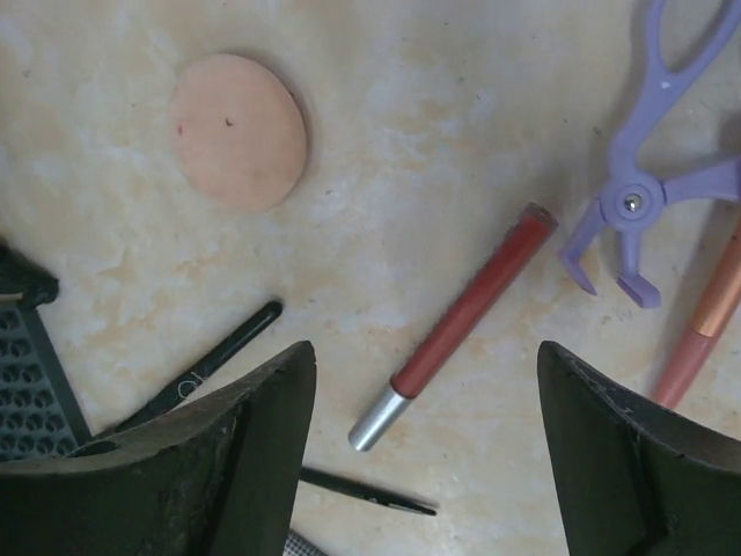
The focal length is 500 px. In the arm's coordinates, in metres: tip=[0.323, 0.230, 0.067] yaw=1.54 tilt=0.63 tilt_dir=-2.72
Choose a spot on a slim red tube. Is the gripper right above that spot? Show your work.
Slim red tube: pixel (536, 225)
Spot straight below the gripper: (462, 305)
Offset right in the image ≈ 0.025 m
Offset up in the image ≈ 0.032 m
Image right, in the arm's axes = (cos(yaw), sin(yaw)) = (cos(1.54), sin(1.54)) = (0.031, 1.000)
Image up, in the arm's axes = (-sin(yaw), cos(yaw)) = (-1.000, 0.031)
Move = offset right * image right + offset up * image up = 0.025 * (0.031, 1.000) + 0.032 * (-1.000, 0.031) = (-0.031, 0.026) m
Goal = tip + move = (0.323, 0.230) + (-0.031, 0.026) = (0.292, 0.256) m
Distance to move = sqrt((-0.031)^2 + 0.026^2) = 0.040 m
Lined up (within 0.02 m)? 0.040 >= 0.02, so no
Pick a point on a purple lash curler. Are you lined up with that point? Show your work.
Purple lash curler: pixel (632, 199)
Spot straight below the gripper: (462, 305)
Offset right in the image ≈ 0.055 m
Offset up in the image ≈ 0.043 m
Image right, in the arm's axes = (cos(yaw), sin(yaw)) = (cos(1.54), sin(1.54)) = (0.031, 1.000)
Image up, in the arm's axes = (-sin(yaw), cos(yaw)) = (-1.000, 0.031)
Move = offset right * image right + offset up * image up = 0.055 * (0.031, 1.000) + 0.043 * (-1.000, 0.031) = (-0.041, 0.056) m
Goal = tip + move = (0.323, 0.230) + (-0.041, 0.056) = (0.282, 0.286) m
Distance to move = sqrt((-0.041)^2 + 0.056^2) = 0.069 m
Lined up (within 0.02 m)? 0.069 >= 0.02, so no
